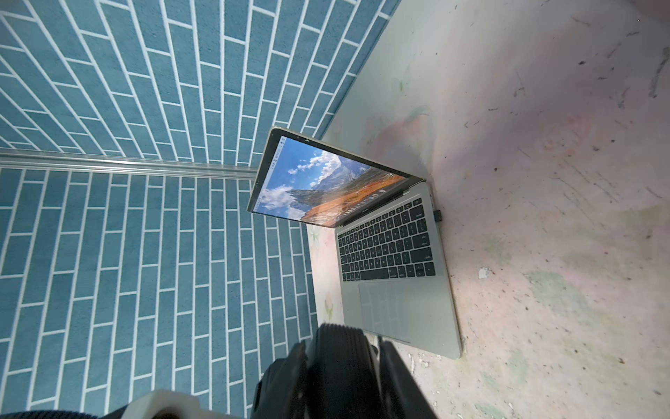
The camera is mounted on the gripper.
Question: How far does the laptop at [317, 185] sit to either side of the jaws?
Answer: 3.3 cm left

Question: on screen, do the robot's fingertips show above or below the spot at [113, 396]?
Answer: above

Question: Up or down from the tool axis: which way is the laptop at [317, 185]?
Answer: down

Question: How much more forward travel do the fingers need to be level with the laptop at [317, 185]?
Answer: about 27.2 cm

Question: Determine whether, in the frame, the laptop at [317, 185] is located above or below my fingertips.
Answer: above

